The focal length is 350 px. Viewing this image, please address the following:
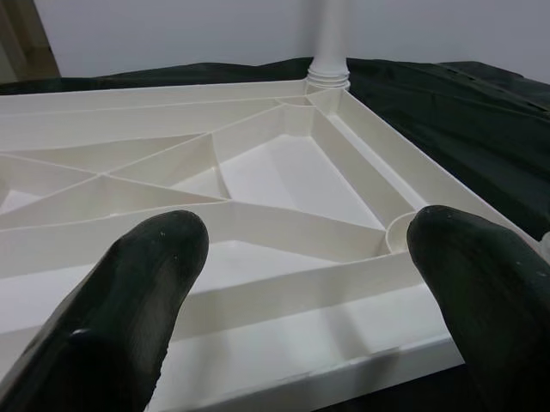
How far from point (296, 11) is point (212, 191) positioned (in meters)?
0.319

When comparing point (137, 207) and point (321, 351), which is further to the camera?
point (137, 207)

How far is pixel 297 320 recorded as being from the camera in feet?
0.580

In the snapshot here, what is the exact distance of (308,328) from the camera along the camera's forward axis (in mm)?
173

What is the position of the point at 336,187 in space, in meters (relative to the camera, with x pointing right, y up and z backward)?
(0.048, 0.014, -0.282)

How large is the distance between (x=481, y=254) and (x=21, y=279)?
8.68 inches

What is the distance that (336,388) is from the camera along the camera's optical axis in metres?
0.138

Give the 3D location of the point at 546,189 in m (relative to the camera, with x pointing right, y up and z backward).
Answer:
(0.236, 0.014, -0.300)

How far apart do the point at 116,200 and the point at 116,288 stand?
0.189 m

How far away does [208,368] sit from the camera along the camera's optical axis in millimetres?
153

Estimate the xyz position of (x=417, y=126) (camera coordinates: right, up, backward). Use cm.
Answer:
(16.1, 9.1, -39.7)

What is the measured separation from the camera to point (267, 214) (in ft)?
0.684

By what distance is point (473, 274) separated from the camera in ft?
0.243

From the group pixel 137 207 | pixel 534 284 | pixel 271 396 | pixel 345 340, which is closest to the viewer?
pixel 534 284

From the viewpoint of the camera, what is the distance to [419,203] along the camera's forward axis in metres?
0.252

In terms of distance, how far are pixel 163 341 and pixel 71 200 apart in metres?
0.180

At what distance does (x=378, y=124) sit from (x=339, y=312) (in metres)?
0.196

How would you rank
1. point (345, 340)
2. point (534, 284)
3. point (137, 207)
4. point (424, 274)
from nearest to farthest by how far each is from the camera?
point (534, 284)
point (424, 274)
point (345, 340)
point (137, 207)

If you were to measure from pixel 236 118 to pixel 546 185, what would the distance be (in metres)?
0.290

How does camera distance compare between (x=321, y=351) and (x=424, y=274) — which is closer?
(x=424, y=274)

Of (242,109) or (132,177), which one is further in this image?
(242,109)

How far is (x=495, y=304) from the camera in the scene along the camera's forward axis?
0.222 feet

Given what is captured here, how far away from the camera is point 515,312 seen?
0.063 metres
